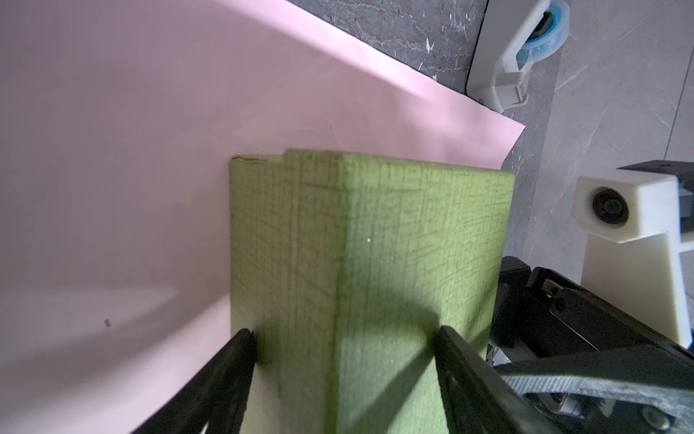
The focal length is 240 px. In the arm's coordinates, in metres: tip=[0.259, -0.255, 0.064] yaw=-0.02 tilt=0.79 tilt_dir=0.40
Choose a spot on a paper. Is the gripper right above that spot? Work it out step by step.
Paper: pixel (145, 89)
Where the gripper would land: (344, 345)
Offset right in the image ≈ -0.047 m
Offset up in the image ≈ 0.088 m
Image right, in the arm's axes = (cos(yaw), sin(yaw)) = (cos(-0.02), sin(-0.02)) = (1.000, -0.020)
Image up, in the arm's axes = (-sin(yaw), cos(yaw)) = (0.020, 1.000)
Move = offset right · image right + offset up · image up = -0.047 · (1.000, -0.020) + 0.088 · (0.020, 1.000) = (-0.045, 0.089) m
Goal = tip + move = (0.259, -0.255) + (-0.045, 0.089) = (0.214, -0.166) m
Distance to move = √((-0.045)² + 0.089²) = 0.100 m
Lined up (within 0.02 m)? 0.100 ≥ 0.02, so no
